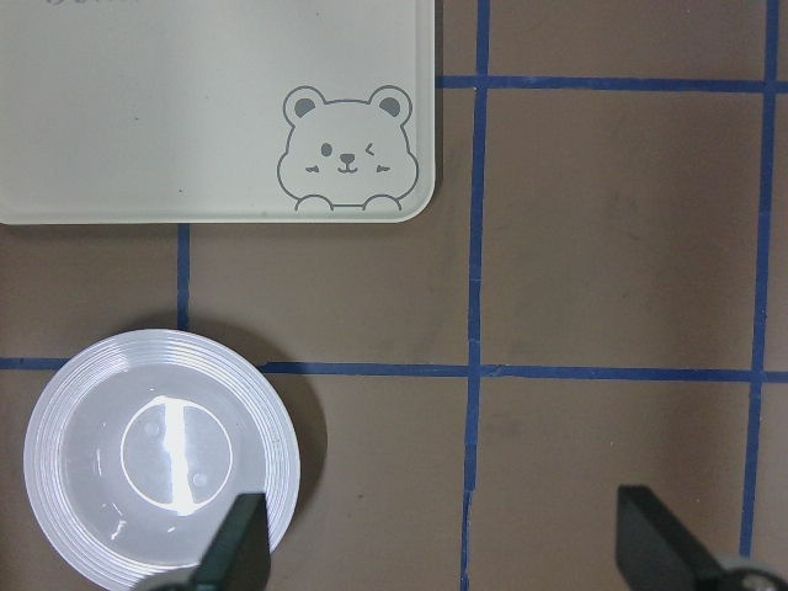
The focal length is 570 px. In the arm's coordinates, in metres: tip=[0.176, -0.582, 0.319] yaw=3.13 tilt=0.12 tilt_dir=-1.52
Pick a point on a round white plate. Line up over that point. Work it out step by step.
Round white plate: at (156, 425)
Going straight down, the gripper lands at: (416, 368)
Error right in the image ≈ -0.218 m
Error up in the image ≈ -0.044 m
Image right, in the arm's axes = (cos(yaw), sin(yaw)) = (cos(3.13), sin(3.13)) = (-1.000, 0.012)
Image up, in the arm's axes = (-sin(yaw), cos(yaw)) = (-0.012, -1.000)
Move = error right × image right + error up × image up = -0.218 × (-1.000, 0.012) + (-0.044) × (-0.012, -1.000) = (0.219, 0.041) m
Goal = tip + move = (0.176, -0.582) + (0.219, 0.041) = (0.395, -0.541) m
Distance to move = √(0.219² + 0.041²) = 0.223 m
Lined up before moving (within 0.02 m)? 0.223 ≥ 0.02, so no
